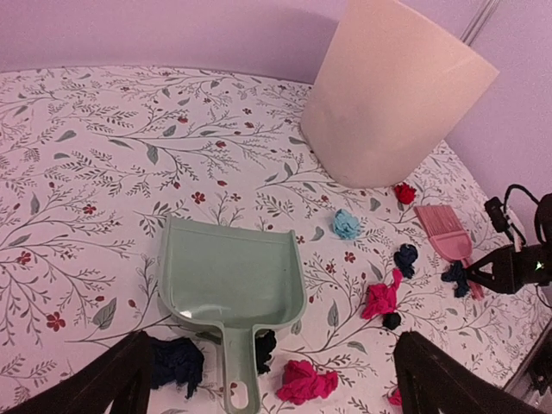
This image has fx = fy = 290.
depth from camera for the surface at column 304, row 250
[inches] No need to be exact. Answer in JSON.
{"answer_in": 13}
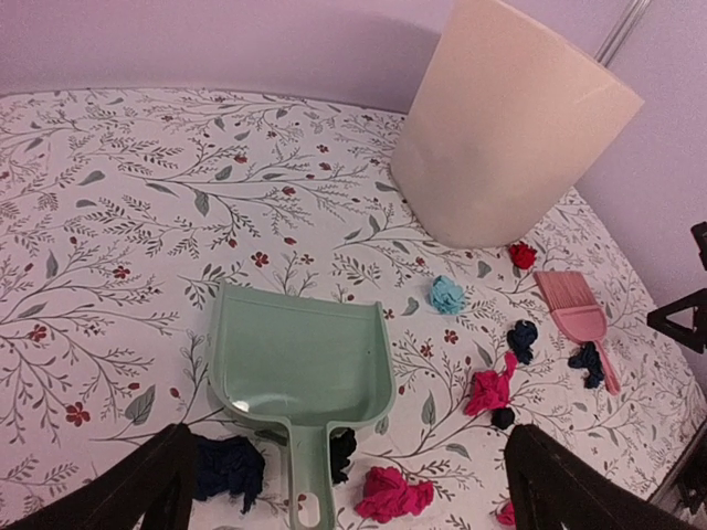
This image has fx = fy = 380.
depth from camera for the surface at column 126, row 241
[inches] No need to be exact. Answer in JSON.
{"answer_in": 12}
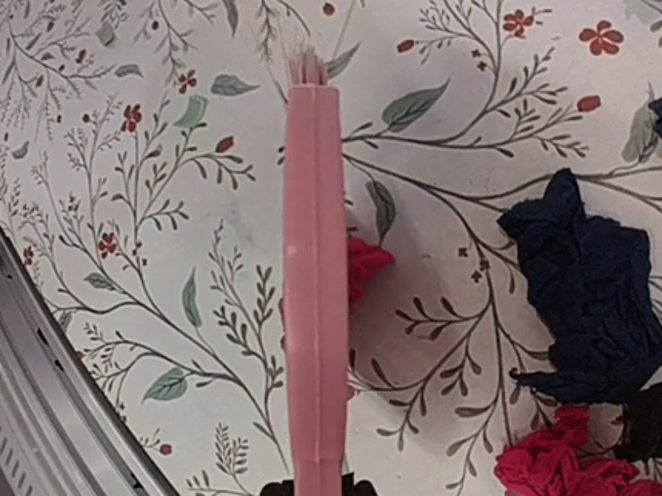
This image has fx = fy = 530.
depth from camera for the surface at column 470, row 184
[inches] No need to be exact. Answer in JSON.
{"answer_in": 8}
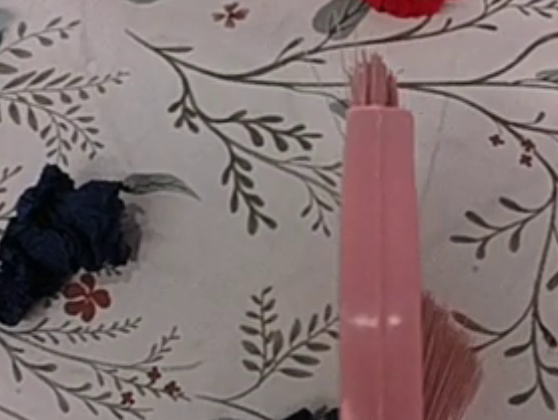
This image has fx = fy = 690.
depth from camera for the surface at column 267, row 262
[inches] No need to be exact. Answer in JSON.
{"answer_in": 8}
